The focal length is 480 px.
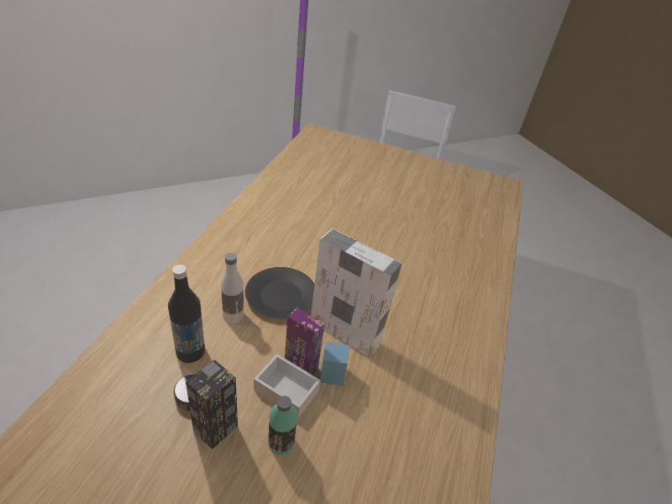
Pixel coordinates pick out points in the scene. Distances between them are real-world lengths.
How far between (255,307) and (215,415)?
1.409 ft

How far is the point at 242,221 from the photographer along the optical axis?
173.5cm

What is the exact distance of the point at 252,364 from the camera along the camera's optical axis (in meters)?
1.277

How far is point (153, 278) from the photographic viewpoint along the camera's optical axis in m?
2.704

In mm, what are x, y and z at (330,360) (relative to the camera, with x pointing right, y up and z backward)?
(-14, -271, -1196)

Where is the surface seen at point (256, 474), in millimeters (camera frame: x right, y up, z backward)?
(-176, -491, -1062)

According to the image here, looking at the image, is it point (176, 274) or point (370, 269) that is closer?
point (176, 274)

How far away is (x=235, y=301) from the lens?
1.320m

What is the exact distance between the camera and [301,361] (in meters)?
1.249

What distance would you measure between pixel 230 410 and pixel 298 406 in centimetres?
16.4

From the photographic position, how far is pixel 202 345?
4.129 feet

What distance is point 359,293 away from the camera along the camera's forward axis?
1.228 m

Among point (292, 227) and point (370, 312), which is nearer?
point (370, 312)

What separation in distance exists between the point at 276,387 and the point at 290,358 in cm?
8.3

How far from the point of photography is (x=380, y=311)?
47.82 inches

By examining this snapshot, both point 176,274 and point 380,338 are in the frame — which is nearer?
point 176,274

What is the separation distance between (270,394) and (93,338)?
1.563 meters
